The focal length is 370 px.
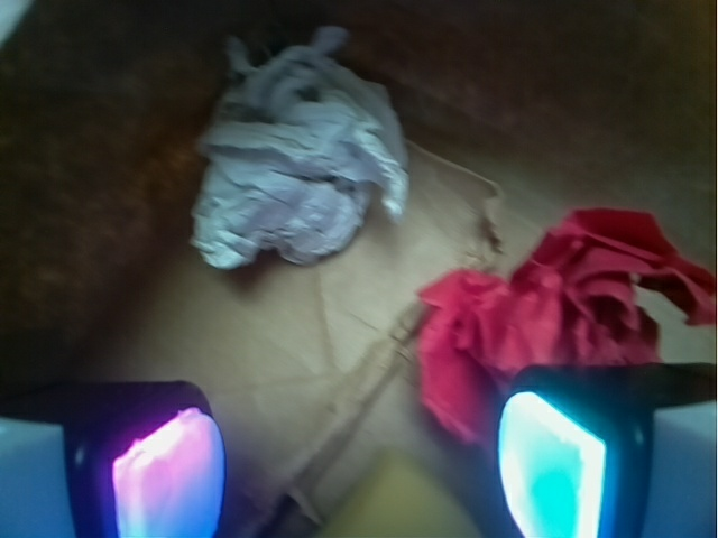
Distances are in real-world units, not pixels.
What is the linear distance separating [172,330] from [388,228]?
0.240 ft

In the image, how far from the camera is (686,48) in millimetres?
70

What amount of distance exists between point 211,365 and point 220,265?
0.036 metres

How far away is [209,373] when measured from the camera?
0.108 meters

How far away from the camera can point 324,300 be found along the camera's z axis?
0.358 ft

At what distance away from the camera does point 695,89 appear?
0.075 meters

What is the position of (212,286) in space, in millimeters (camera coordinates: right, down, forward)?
(-40, 4, 114)

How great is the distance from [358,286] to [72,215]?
8.5cm

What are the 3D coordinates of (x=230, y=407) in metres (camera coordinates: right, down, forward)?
(-0.032, 0.038, 0.105)

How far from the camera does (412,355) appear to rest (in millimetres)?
102

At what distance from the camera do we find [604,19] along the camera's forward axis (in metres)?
0.076

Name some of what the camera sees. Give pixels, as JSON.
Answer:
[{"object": "white paper", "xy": [297, 157]}, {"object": "red paper", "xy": [550, 315]}]

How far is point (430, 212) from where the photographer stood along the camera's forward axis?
0.365 feet

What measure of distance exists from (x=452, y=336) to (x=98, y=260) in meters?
0.107

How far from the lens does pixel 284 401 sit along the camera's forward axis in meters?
0.103
